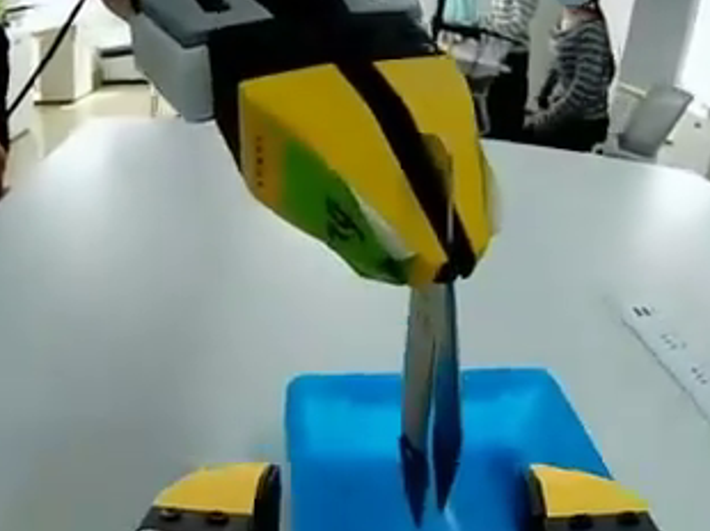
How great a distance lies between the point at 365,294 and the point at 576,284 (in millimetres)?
187

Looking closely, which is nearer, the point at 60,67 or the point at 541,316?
the point at 541,316

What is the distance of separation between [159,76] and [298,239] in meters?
0.30

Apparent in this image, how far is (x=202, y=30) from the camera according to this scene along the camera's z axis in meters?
0.09

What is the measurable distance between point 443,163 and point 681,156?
10.338 feet

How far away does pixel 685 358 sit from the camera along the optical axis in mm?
304

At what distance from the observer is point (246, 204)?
17.88 inches

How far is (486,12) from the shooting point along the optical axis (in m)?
1.70

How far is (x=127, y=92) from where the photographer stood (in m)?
3.82

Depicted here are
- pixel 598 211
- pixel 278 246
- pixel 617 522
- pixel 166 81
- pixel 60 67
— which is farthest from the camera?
pixel 60 67

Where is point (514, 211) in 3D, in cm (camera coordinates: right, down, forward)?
(17.5, -5.9, 51.2)

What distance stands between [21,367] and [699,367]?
466 mm

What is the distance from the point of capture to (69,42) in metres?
3.16

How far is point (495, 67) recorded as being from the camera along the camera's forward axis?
208.3 cm

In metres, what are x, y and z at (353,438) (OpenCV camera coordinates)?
(-0.002, 0.078, 0.208)

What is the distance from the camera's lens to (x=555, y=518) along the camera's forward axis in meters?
0.08

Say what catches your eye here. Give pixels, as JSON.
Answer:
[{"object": "tweezers", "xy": [422, 392]}]

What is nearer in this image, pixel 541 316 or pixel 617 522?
pixel 617 522
